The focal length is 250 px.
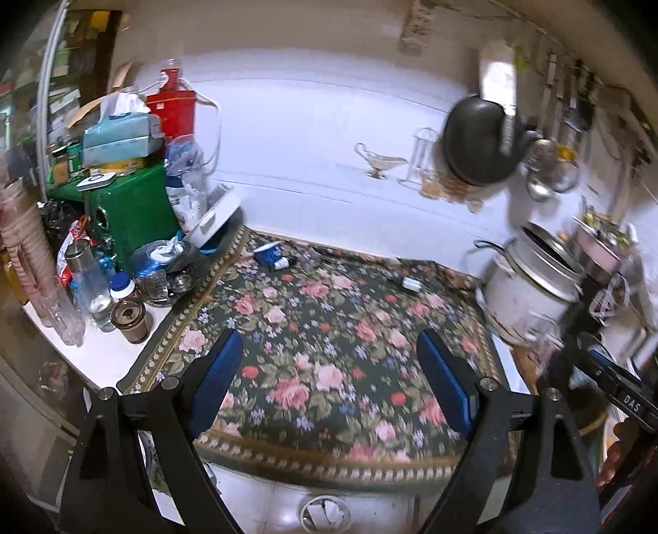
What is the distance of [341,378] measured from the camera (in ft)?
1.348

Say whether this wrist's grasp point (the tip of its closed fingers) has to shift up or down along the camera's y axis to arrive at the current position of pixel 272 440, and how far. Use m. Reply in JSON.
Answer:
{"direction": "down", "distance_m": 0.222}

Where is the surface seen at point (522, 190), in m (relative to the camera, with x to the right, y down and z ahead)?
(0.531, -0.206, 0.525)

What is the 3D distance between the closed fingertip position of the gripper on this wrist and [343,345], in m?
0.364

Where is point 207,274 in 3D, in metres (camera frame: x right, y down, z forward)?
(-0.286, 0.022, 0.546)

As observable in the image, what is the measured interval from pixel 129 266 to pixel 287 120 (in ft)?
1.608

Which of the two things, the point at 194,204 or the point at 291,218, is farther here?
the point at 291,218

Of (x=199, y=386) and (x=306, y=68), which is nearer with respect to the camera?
(x=199, y=386)

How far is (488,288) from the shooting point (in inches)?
23.49

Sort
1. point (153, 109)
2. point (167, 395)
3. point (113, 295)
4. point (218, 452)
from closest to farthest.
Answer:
point (167, 395)
point (218, 452)
point (113, 295)
point (153, 109)

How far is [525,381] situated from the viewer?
0.407 metres

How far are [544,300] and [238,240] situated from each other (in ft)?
2.496

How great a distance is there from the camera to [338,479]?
261 millimetres

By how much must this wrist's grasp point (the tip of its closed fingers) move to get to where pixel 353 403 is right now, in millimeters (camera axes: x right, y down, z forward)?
(40, 194, 242)

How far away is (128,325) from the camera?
1.093 ft

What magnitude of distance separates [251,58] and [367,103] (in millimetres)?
311

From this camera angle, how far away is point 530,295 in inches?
17.50

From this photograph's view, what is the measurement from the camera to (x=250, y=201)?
0.663 metres

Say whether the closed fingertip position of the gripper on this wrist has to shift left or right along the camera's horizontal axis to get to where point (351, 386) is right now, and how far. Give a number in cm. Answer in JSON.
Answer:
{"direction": "right", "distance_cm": 3.7}

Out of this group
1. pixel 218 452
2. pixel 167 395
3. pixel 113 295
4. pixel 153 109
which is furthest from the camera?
pixel 153 109

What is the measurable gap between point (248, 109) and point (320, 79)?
19.2 centimetres

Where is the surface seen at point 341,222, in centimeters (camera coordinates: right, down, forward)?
(3.1, -11.4, 66.6)

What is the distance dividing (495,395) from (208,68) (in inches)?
30.46

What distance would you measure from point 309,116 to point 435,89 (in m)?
0.306

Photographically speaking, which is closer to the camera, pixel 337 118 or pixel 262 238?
pixel 337 118

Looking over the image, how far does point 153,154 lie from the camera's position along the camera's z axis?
45.4cm

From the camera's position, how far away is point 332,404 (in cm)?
36.6
